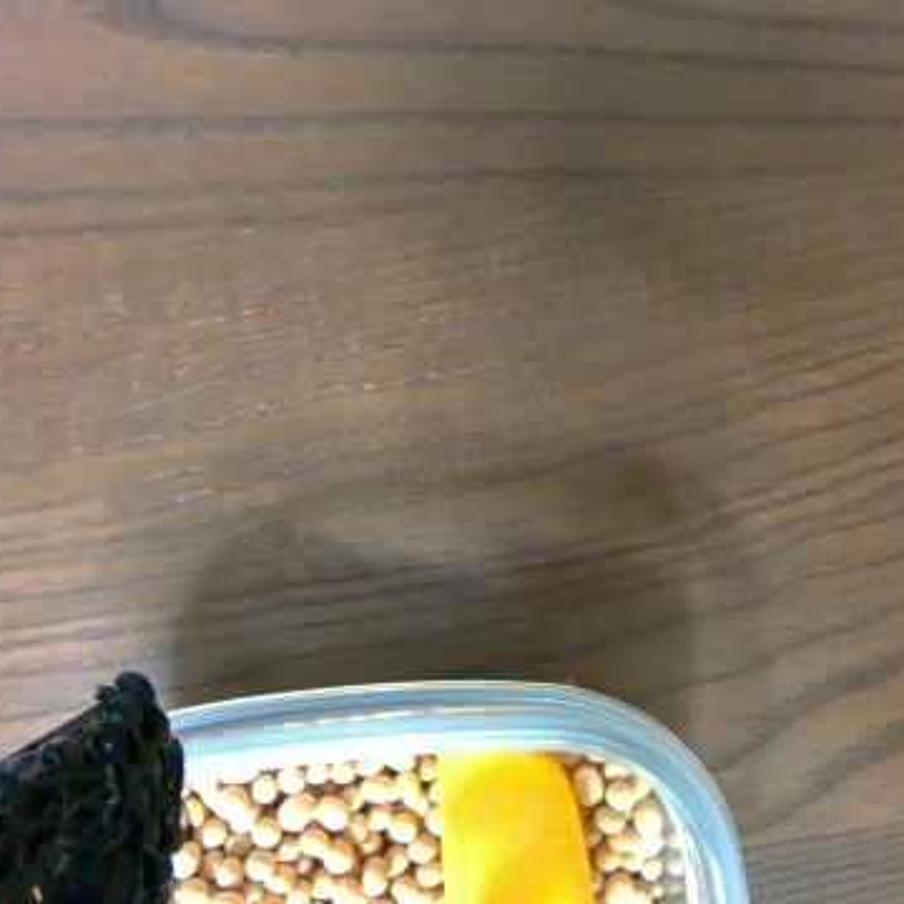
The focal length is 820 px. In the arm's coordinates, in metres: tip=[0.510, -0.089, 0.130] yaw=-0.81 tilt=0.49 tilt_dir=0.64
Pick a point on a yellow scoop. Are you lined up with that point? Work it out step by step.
Yellow scoop: at (511, 819)
Where the gripper would land: (526, 598)
Error right in the image: about -0.004 m
Error up in the image: about -0.038 m
Image right, in the arm's axes = (cos(yaw), sin(yaw)) = (cos(-0.81), sin(-0.81)) = (0.689, -0.724)
Image up, in the arm's axes = (-sin(yaw), cos(yaw)) = (0.724, 0.689)
Move = error right * image right + error up * image up = -0.004 * (0.689, -0.724) + (-0.038) * (0.724, 0.689) = (-0.030, -0.023) m
Target = tip + move = (0.510, -0.089) + (-0.030, -0.023) = (0.480, -0.112) m
Length of the move = sqrt((-0.030)^2 + (-0.023)^2) = 0.038 m
Lined up (within 0.02 m)? 0.038 >= 0.02, so no
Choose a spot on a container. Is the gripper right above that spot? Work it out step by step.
Container: at (433, 716)
Where the gripper would land: (526, 598)
Error right in the image: about -0.019 m
Error up in the image: about -0.015 m
Image right, in the arm's axes = (cos(yaw), sin(yaw)) = (cos(-0.81), sin(-0.81)) = (0.689, -0.724)
Image up, in the arm's axes = (-sin(yaw), cos(yaw)) = (0.724, 0.689)
Move = error right * image right + error up * image up = -0.019 * (0.689, -0.724) + (-0.015) * (0.724, 0.689) = (-0.024, 0.003) m
Target = tip + move = (0.510, -0.089) + (-0.024, 0.003) = (0.486, -0.086) m
Length of the move = sqrt((-0.024)^2 + 0.003^2) = 0.024 m
Lined up (within 0.02 m)? 0.024 >= 0.02, so no
